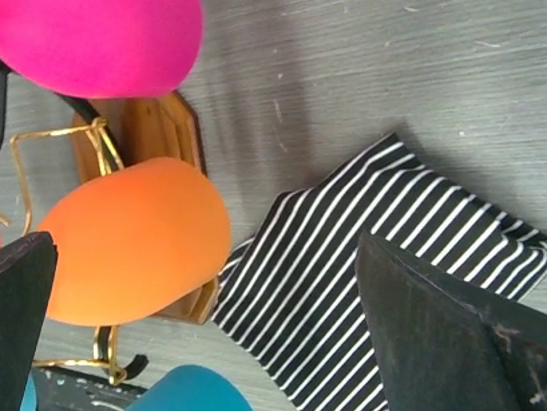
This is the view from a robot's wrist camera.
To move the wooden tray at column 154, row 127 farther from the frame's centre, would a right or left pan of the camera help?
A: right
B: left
A
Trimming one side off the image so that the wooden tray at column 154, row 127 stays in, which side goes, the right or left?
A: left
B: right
B
